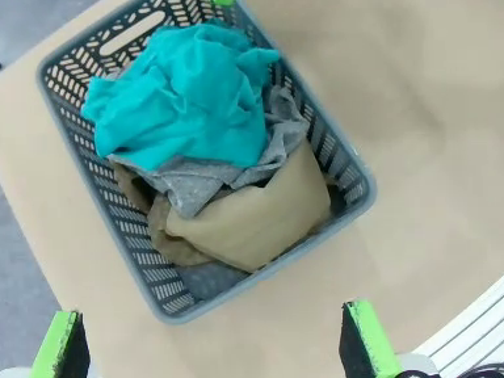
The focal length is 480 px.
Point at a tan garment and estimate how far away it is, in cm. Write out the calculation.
Location: (248, 226)
Endpoints: (197, 248), (325, 183)
Size in pixels = √((325 − 197)² + (248 − 183)²) = 144 px
Actual size ≈ 13.8 cm
Distance = focal length × actual size ÷ size in pixels = 480 × 13.8 ÷ 144 = 46.0 cm
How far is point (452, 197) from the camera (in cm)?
48.1
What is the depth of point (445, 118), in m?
0.504
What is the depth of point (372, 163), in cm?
51.0
